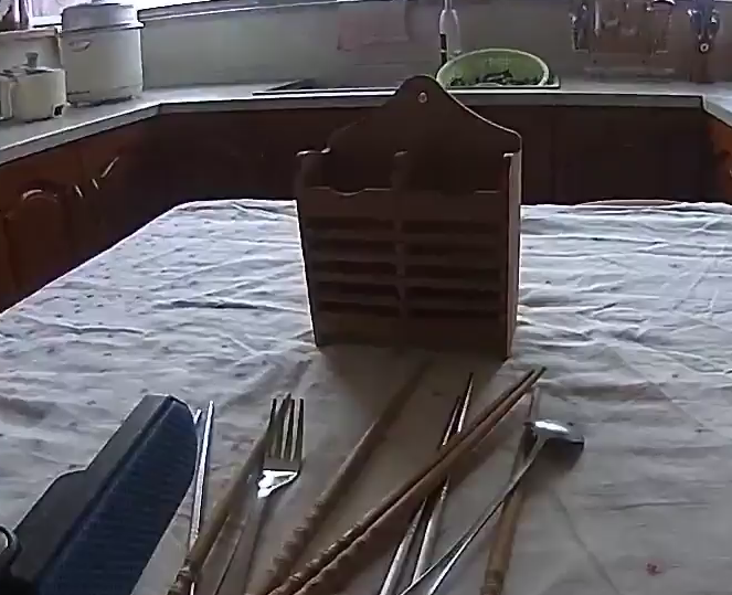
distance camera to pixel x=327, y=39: 210.5 centimetres
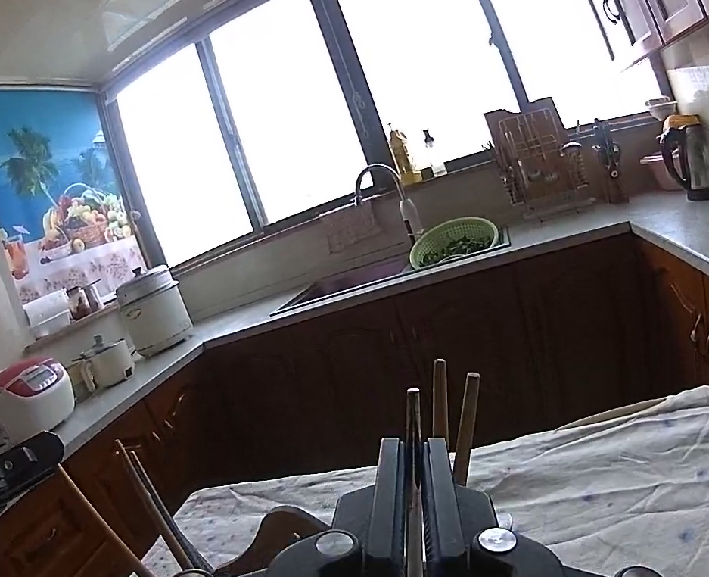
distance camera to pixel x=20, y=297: 147.9 centimetres
